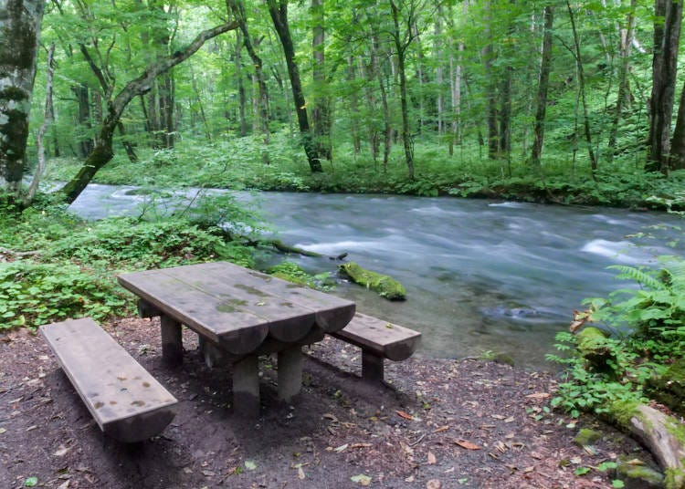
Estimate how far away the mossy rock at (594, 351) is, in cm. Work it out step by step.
Endpoints: (589, 326), (599, 371)
Actual size ≈ 36.8 cm
Size in pixels = √((599 - 589)² + (371 - 326)²) = 46 px
Focal length ≈ 460 px
Depth = focal length · actual size / size in pixels = 460 · 36.8 / 46 = 368.0 cm
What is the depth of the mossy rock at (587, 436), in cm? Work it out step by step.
Endpoints: (575, 437), (600, 437)
Actual size ≈ 16.1 cm
Size in pixels = 600 - 575 = 25 px
Depth = focal length · actual size / size in pixels = 460 · 16.1 / 25 = 296.2 cm
